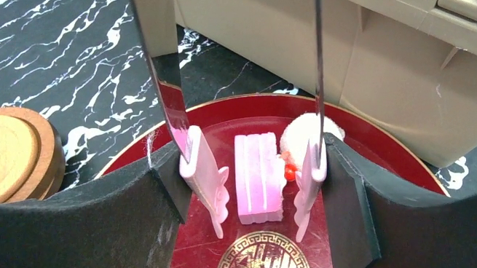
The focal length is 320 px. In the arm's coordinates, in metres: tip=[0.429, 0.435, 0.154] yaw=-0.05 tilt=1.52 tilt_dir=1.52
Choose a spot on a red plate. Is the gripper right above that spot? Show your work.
Red plate: pixel (258, 248)
Where the gripper would land: (267, 208)
Gap right in the image ~ -0.009 m
Gap up in the image ~ -0.020 m
Image right, in the arm's axes = (cos(yaw), sin(yaw)) = (cos(-0.05), sin(-0.05)) = (0.999, -0.050)
Image up, in the arm's axes = (-sin(yaw), cos(yaw)) = (0.050, 0.999)
Move = gap right * image right + gap up * image up = -0.009 * (0.999, -0.050) + (-0.020) * (0.050, 0.999) = (-0.010, -0.020) m
New position = tip + move = (0.429, 0.435) + (-0.010, -0.020) = (0.419, 0.415) m
Length of the move = sqrt((-0.010)**2 + (-0.020)**2) = 0.022 m
Lined up (within 0.02 m)? 0.022 >= 0.02, so no
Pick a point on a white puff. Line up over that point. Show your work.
White puff: pixel (303, 127)
Where the gripper would land: (267, 208)
Gap right in the image ~ 0.031 m
Gap up in the image ~ 0.067 m
Image right, in the arm's axes = (cos(yaw), sin(yaw)) = (cos(-0.05), sin(-0.05)) = (0.999, -0.050)
Image up, in the arm's axes = (-sin(yaw), cos(yaw)) = (0.050, 0.999)
Move = gap right * image right + gap up * image up = 0.031 * (0.999, -0.050) + 0.067 * (0.050, 0.999) = (0.034, 0.065) m
New position = tip + move = (0.429, 0.435) + (0.034, 0.065) = (0.463, 0.500) m
Length of the move = sqrt(0.034**2 + 0.065**2) = 0.073 m
Lined up to begin with (within 0.02 m)? 0.073 >= 0.02, so no
